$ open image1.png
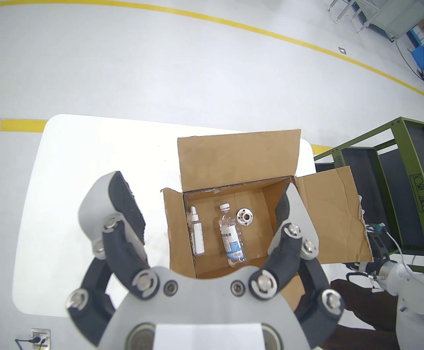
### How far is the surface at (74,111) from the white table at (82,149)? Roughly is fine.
roughly 93 cm

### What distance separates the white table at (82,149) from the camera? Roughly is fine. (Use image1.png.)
roughly 49 cm

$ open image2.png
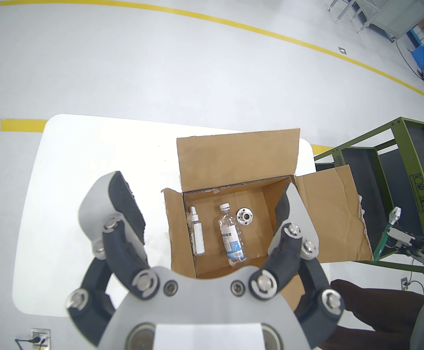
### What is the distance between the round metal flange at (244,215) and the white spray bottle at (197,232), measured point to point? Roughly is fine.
roughly 17 cm

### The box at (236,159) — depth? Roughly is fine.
roughly 36 cm

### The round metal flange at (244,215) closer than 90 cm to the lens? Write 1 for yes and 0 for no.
1

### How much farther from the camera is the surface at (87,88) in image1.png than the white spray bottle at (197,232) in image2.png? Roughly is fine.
71 cm

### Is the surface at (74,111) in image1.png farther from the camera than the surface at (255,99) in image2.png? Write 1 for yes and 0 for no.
0

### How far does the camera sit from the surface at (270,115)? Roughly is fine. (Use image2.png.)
roughly 148 cm

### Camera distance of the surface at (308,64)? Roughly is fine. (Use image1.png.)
roughly 181 cm

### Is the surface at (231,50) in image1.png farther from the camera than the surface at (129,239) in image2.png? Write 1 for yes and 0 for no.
1

